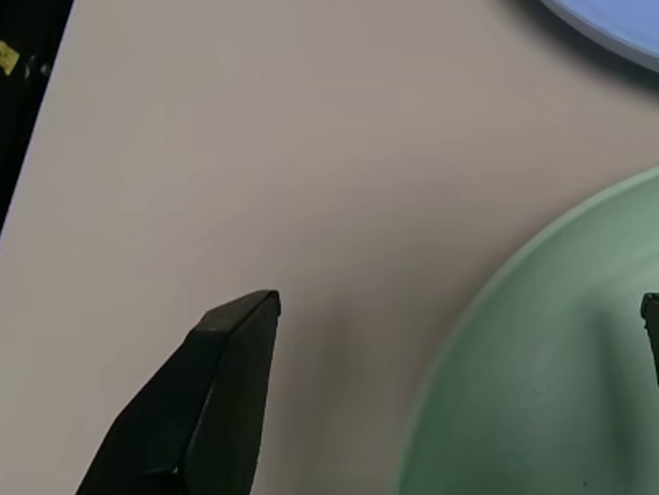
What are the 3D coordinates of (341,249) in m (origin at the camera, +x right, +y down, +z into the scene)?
(0.003, 0.000, 0.180)

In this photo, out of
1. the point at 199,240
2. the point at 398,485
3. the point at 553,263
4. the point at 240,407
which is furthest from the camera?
the point at 199,240

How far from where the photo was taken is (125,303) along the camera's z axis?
190 mm

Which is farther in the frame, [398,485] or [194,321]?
[194,321]

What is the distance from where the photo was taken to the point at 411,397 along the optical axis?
161 mm

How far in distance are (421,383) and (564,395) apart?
3.5 cm

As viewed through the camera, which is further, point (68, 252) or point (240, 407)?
point (68, 252)

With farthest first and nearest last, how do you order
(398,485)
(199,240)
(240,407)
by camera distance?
(199,240), (398,485), (240,407)

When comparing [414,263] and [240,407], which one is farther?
[414,263]

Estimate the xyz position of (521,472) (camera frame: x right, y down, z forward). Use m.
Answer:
(0.045, 0.053, 0.149)

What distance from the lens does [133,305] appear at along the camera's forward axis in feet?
0.622

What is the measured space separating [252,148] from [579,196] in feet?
0.318

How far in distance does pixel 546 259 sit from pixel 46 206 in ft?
0.500

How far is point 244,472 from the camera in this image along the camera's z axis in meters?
0.100

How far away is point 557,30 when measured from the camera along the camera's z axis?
0.613ft

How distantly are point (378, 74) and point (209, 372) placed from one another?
13.0cm

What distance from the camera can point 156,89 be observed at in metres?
0.215

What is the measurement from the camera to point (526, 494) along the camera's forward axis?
14.7cm

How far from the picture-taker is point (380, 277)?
174mm

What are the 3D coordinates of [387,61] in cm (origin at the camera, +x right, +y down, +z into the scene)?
(1.8, -5.8, 19.8)

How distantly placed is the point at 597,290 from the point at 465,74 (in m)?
0.075

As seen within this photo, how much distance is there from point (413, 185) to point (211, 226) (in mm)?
60

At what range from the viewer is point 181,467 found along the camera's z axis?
77mm
